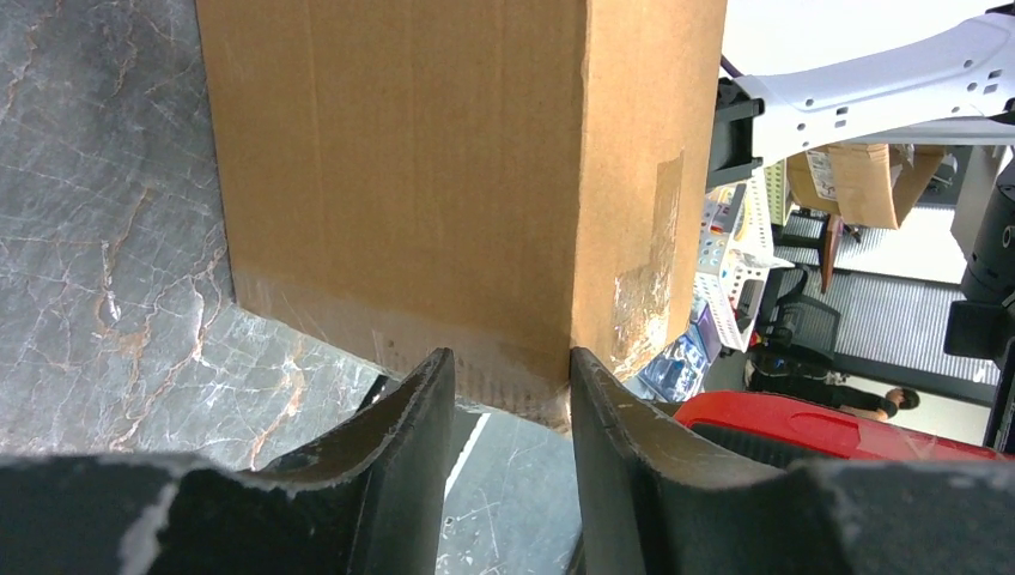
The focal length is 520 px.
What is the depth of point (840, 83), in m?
0.386
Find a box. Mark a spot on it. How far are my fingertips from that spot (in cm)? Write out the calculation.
Where the fingertips would meet: at (509, 354), depth ~ 14.9 cm
Box: at (463, 140), depth ~ 14.7 cm
Ahead = object depth - fingertip depth = 14.7 - 14.9 = -0.2 cm
Right of the fingertips ~ -1.3 cm
Down from the fingertips ~ -6.1 cm
Straight-line distance = sqrt(ahead**2 + right**2 + down**2) = sqrt((-0.2)**2 + (-1.3)**2 + (-6.1)**2) = 6.2 cm
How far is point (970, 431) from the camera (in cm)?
345.7
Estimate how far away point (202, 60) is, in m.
0.226
